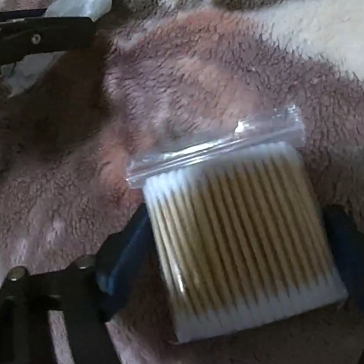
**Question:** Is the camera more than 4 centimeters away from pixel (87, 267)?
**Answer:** yes

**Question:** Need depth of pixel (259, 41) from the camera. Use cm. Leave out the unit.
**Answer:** 10

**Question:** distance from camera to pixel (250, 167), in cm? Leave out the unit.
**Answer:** 9

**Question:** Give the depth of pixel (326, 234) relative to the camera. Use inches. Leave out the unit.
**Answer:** 3

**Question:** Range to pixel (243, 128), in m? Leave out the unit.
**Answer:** 0.10

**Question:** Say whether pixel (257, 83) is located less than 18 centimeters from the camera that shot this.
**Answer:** yes

